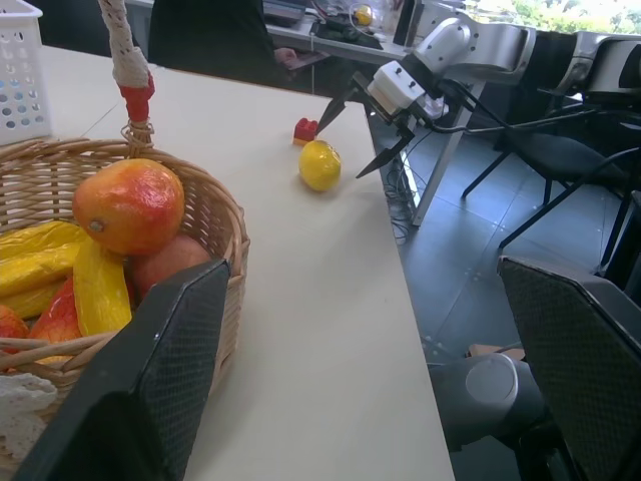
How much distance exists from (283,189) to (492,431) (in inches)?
14.30

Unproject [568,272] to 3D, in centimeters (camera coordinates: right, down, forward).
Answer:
(5.1, 0.6, 8.0)

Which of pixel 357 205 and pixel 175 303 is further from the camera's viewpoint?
pixel 357 205

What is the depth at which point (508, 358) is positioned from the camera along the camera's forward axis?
43.2cm

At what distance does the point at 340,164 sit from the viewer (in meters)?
0.493

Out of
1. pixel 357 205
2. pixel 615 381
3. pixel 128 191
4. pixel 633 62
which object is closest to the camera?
pixel 615 381

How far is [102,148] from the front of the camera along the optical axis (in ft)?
0.996

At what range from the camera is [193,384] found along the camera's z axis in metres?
0.074

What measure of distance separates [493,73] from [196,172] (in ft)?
1.116

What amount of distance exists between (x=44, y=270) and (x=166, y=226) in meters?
0.090

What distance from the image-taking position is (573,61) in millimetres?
391

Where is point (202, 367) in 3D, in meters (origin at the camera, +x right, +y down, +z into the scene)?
(-0.023, 0.025, 0.080)

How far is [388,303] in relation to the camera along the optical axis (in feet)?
1.246

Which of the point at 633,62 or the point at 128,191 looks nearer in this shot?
the point at 128,191

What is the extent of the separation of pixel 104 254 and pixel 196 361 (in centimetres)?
22.0

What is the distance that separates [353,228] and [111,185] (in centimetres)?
27.7

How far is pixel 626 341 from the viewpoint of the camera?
6.2cm

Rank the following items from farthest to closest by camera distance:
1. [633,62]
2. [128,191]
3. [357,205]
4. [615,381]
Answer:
[357,205]
[633,62]
[128,191]
[615,381]

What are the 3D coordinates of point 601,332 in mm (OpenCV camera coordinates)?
(48, 15, 66)

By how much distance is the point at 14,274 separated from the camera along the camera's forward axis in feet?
0.832

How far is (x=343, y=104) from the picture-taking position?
49.4 centimetres

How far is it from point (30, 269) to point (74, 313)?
49mm

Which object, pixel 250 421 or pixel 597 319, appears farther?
pixel 250 421
